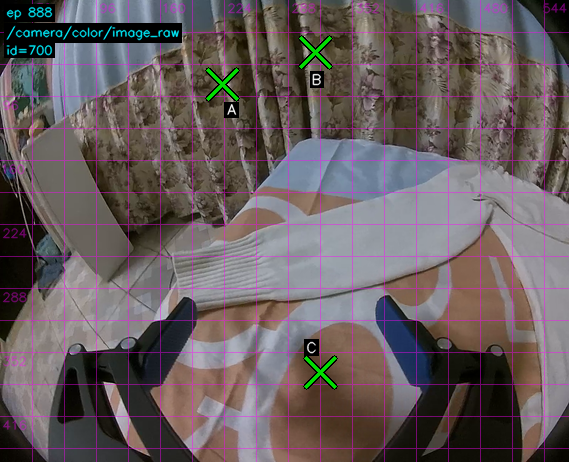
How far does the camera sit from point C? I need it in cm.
~12.6 cm
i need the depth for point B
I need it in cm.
~44.5 cm
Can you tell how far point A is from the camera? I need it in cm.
~63.5 cm
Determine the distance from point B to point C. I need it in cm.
~67.7 cm
